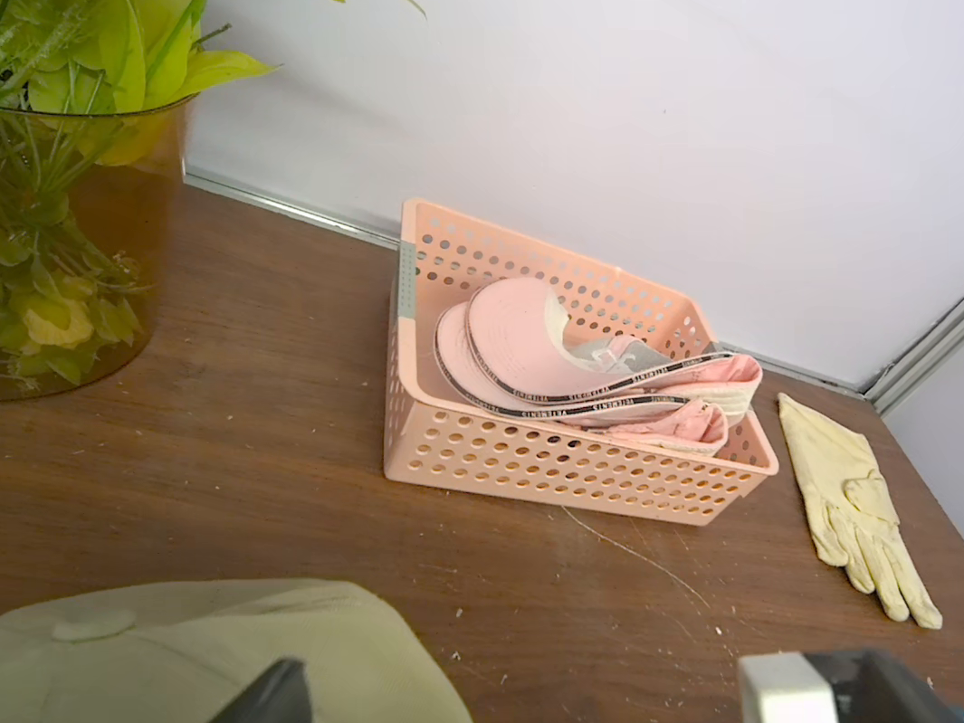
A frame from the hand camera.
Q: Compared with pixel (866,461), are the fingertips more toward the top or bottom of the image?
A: bottom
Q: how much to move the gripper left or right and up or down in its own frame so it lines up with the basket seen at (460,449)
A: left 6.9 centimeters, down 14.4 centimeters
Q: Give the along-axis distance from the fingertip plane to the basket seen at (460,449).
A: 24.2 centimeters
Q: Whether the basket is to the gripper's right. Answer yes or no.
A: no
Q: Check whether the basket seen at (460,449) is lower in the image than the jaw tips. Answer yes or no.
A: no
